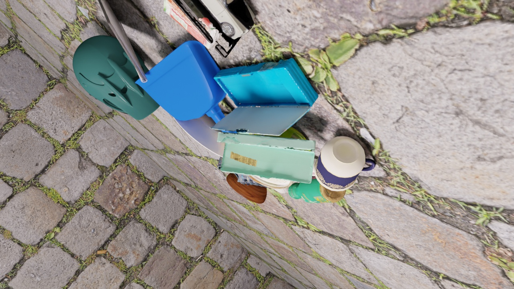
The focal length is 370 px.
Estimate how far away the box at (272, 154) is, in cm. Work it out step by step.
Endpoints: (217, 141), (314, 151)
Actual size ≈ 19.0 cm
Size in pixels = √((314 - 217)² + (151 - 141)²) = 98 px
Distance from the camera = focal length · actual size / size in pixels = 370 · 19.0 / 98 = 71.7 cm
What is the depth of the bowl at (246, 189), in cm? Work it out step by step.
Endpoints: (226, 180), (266, 197)
Actual size ≈ 14.1 cm
Size in pixels = √((266 - 226)² + (197 - 180)²) = 43 px
Distance from the camera = focal length · actual size / size in pixels = 370 · 14.1 / 43 = 121.3 cm
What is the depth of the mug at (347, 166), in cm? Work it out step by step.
Endpoints: (319, 182), (361, 146)
Actual size ≈ 10.4 cm
Size in pixels = √((361 - 319)² + (182 - 146)²) = 55 px
Distance from the camera = focal length · actual size / size in pixels = 370 · 10.4 / 55 = 70.0 cm
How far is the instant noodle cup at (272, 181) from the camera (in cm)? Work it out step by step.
Endpoints: (303, 135), (263, 186)
Actual size ≈ 14.4 cm
Size in pixels = √((303 - 263)² + (186 - 135)²) = 65 px
Distance from the camera = focal length · actual size / size in pixels = 370 · 14.4 / 65 = 82.0 cm
